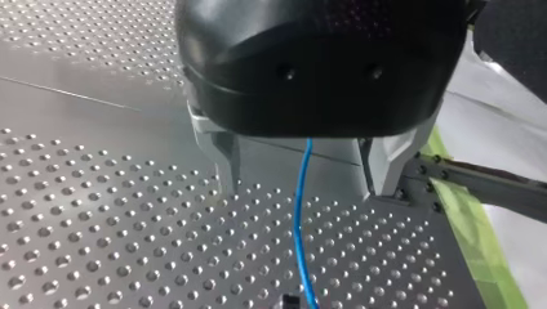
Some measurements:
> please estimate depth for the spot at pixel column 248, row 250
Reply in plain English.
The camera sees the spot at pixel column 248, row 250 at a depth of 12.5 in.
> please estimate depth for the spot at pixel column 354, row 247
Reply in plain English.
The camera sees the spot at pixel column 354, row 247 at a depth of 13.9 in.
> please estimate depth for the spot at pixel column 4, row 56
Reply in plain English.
The camera sees the spot at pixel column 4, row 56 at a depth of 15.7 in.
